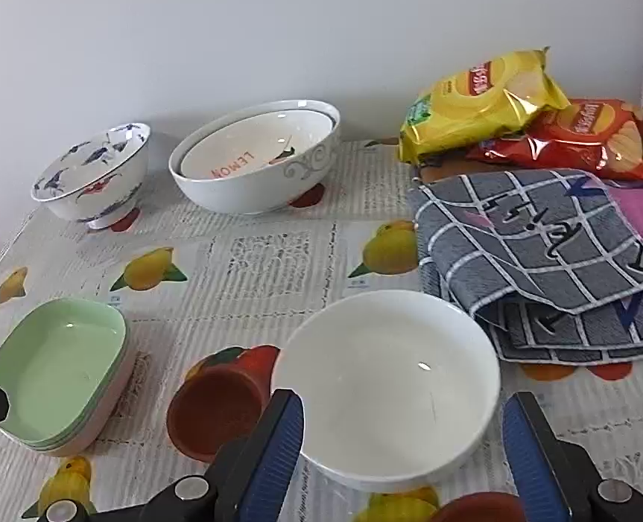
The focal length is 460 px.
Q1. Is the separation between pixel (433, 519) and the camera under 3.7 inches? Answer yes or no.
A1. No

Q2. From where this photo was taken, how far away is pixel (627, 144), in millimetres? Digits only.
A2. 355

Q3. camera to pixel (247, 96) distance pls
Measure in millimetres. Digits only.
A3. 587

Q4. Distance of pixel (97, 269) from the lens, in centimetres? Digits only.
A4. 48.4

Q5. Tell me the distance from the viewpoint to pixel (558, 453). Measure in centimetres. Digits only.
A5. 7.9

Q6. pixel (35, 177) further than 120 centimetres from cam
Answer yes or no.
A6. No

